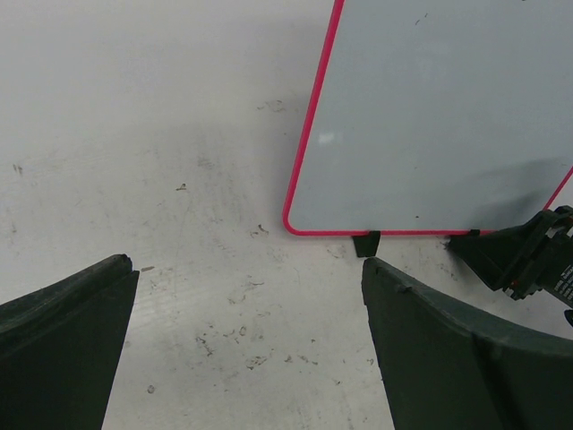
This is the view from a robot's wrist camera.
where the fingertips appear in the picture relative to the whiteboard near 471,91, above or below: below
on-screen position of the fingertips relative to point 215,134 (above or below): below
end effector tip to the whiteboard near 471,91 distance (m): 0.32
